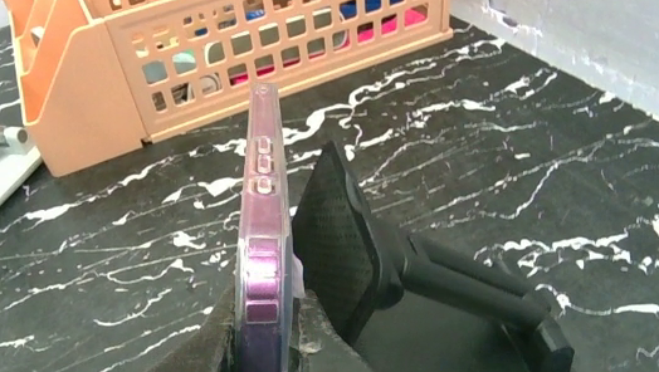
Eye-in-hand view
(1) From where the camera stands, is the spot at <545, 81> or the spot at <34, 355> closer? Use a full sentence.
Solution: Of the spot at <545, 81> and the spot at <34, 355>, the one in front from the camera's view is the spot at <34, 355>.
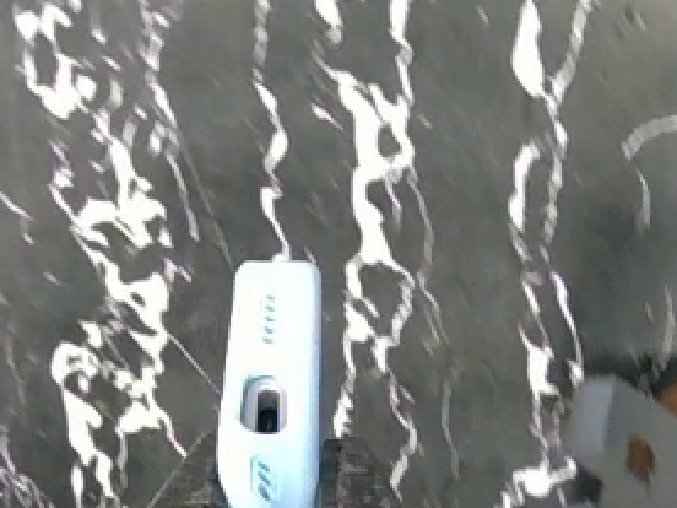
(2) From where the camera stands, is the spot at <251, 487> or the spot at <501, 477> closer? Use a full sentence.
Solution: Of the spot at <251, 487> and the spot at <501, 477>, the one in front from the camera's view is the spot at <251, 487>.
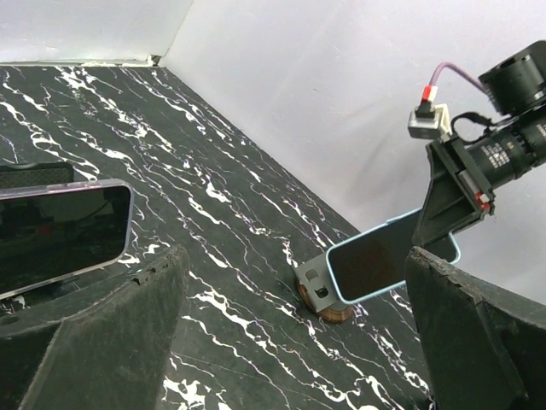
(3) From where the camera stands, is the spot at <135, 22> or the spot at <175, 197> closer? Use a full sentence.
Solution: Of the spot at <135, 22> and the spot at <175, 197>, the one in front from the camera's view is the spot at <175, 197>.
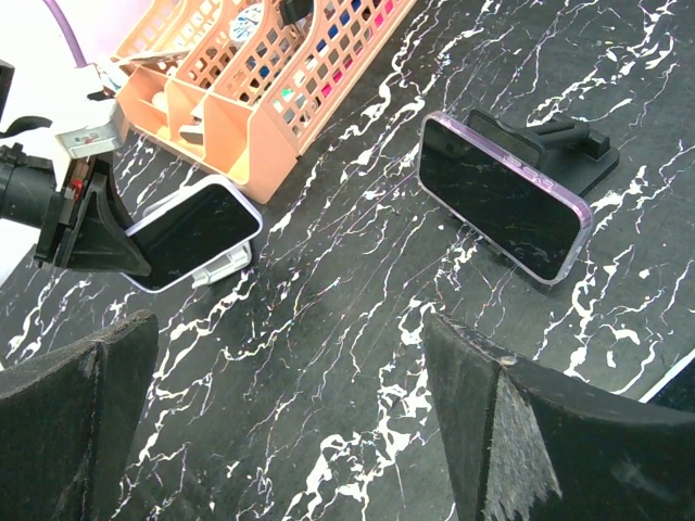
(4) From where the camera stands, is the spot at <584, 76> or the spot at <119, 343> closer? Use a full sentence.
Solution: Of the spot at <584, 76> and the spot at <119, 343>, the one in front from the camera's view is the spot at <119, 343>.
